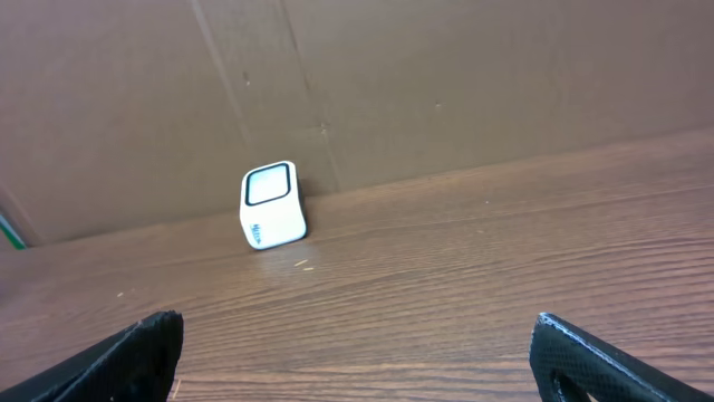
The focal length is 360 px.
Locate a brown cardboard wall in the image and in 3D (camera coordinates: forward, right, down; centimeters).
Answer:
[447, 77], at (55.7, 14.5, -18.8)

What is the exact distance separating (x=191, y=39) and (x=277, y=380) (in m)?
0.54

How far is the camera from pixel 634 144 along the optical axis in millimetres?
537

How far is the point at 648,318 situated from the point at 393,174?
0.42 m

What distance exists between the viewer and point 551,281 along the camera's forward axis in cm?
34.1

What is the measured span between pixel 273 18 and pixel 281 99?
0.12 metres

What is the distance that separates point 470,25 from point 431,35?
5.6 centimetres

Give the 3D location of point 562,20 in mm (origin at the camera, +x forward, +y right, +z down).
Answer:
(499, 292, -249)

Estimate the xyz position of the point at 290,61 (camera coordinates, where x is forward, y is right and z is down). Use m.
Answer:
(0.583, -0.102, -0.222)

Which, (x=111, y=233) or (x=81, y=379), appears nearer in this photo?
(x=81, y=379)

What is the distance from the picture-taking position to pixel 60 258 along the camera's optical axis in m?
0.73

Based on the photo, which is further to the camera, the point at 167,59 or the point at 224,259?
the point at 167,59

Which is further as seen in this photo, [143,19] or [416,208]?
[143,19]

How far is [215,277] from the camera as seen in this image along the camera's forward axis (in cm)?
51.0

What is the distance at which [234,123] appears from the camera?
648mm

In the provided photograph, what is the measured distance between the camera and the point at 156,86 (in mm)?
639

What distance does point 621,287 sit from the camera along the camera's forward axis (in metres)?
0.32

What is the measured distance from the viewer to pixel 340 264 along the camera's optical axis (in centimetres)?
46.1
